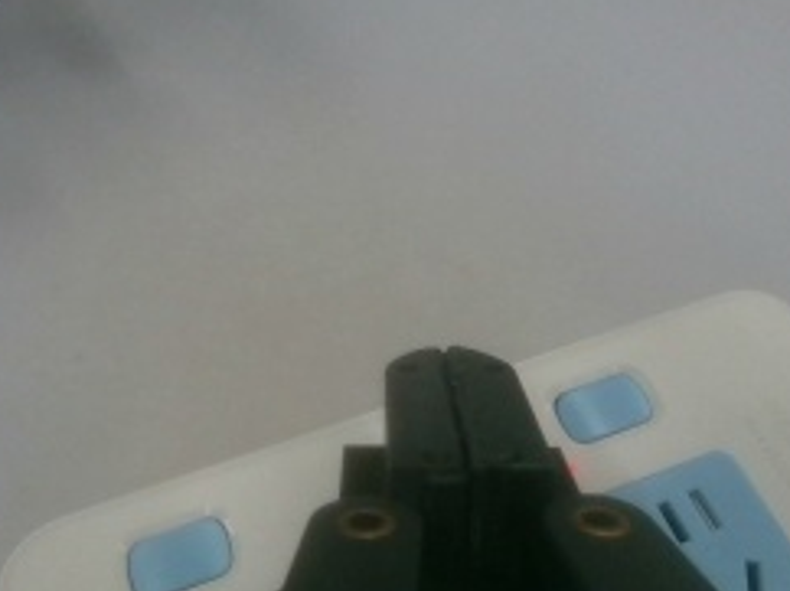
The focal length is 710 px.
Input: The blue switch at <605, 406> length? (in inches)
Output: 0.7 inches
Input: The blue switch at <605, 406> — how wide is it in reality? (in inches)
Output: 0.4 inches
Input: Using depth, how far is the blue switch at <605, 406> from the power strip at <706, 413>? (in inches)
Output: 0.8 inches
